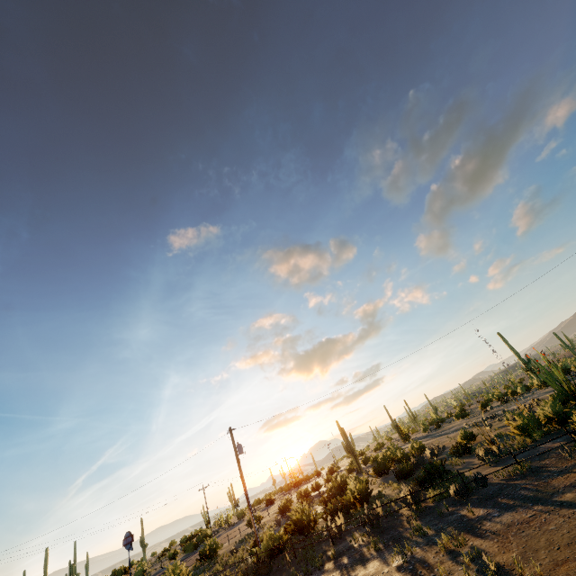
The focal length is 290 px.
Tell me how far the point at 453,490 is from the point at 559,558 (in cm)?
828

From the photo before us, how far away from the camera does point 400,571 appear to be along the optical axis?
9688 millimetres

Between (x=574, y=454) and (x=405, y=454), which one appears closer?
(x=574, y=454)

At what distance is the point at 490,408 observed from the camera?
50969 mm

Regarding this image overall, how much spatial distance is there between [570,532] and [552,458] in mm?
8216

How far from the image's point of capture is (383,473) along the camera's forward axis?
101 feet

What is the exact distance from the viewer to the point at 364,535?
1473 cm

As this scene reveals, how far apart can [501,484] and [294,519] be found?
45.2 ft

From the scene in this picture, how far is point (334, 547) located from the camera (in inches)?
607

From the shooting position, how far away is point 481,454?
19078mm

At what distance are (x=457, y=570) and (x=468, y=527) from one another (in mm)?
2949

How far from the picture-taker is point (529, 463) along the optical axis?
1448 cm

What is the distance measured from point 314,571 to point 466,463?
13.6m

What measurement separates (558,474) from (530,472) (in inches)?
74.7

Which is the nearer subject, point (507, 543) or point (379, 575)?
point (507, 543)

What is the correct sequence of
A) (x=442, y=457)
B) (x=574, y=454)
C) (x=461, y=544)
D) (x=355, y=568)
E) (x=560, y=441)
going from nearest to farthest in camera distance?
(x=461, y=544)
(x=355, y=568)
(x=574, y=454)
(x=560, y=441)
(x=442, y=457)

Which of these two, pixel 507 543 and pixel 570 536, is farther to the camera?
pixel 507 543

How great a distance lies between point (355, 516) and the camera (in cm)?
1841

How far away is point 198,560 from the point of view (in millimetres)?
27547

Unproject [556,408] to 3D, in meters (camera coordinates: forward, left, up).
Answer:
(18.97, -17.69, -7.91)

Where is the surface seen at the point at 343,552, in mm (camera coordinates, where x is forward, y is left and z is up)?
(14141, -2718, -12970)

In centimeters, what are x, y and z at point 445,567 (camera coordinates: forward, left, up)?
(868, -473, -842)

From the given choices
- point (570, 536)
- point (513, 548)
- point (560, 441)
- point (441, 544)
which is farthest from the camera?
point (560, 441)
